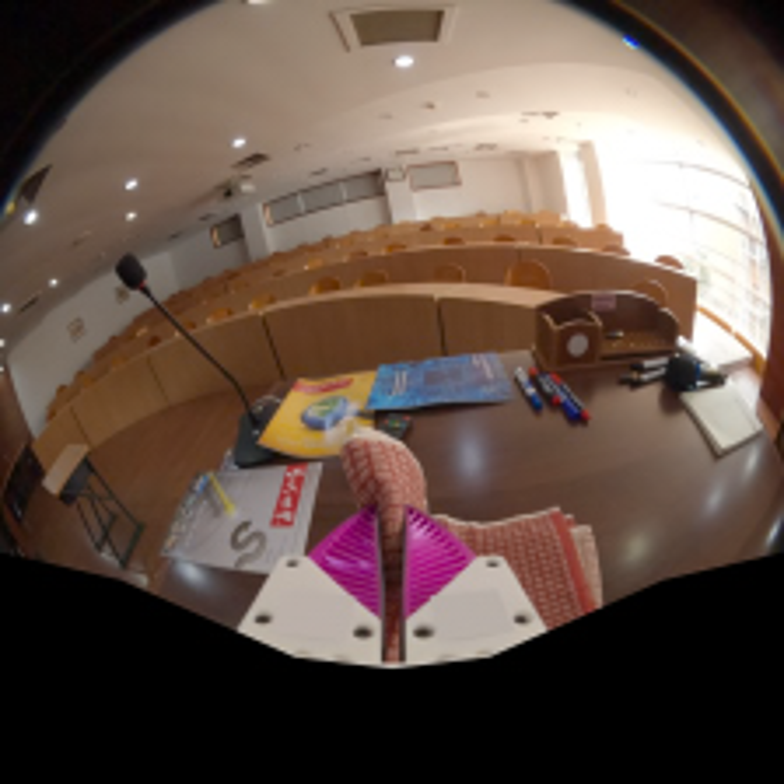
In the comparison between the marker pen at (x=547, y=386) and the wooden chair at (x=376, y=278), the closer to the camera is the marker pen.
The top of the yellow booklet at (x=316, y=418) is 2.8 cm above the table.
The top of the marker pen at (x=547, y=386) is 1.7 cm above the table.
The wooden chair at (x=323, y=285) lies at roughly 315.4 cm from the camera.
